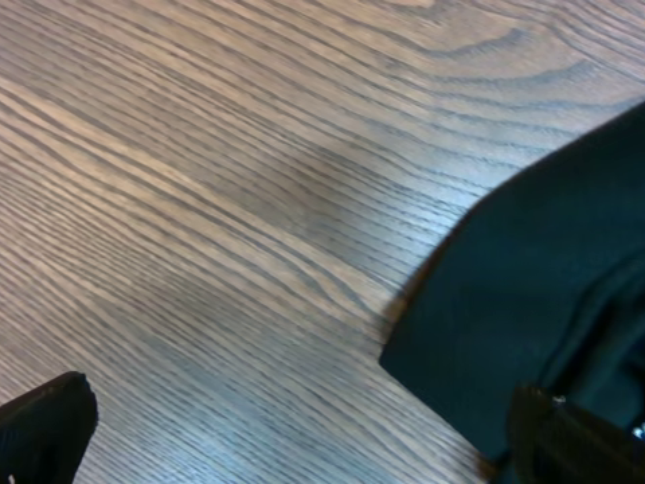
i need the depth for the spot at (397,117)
7.5 in
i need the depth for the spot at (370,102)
7.5 in
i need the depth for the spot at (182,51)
7.8 in
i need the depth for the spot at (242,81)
7.7 in
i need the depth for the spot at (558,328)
6.9 in
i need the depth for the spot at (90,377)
7.8 in
